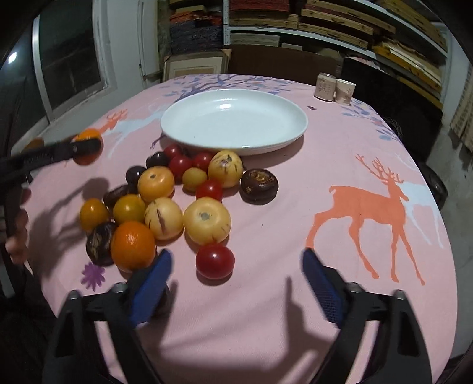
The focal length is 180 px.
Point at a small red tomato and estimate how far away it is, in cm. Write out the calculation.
Location: (214, 259)
Endpoints: (195, 262), (234, 262)
Apparent size = 234 - 195 = 39 px
Actual size ~ 3.0 cm
Depth = focal length * actual size / apparent size = 180 * 3.0 / 39 = 13.8 cm
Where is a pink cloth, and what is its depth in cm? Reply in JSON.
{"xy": [260, 327], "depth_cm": 11.4}
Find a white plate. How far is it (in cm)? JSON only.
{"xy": [245, 122], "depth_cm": 31.3}
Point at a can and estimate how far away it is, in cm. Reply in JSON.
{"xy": [325, 86], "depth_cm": 43.4}
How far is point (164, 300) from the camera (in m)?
0.114
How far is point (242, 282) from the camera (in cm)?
14.1
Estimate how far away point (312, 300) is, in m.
0.126
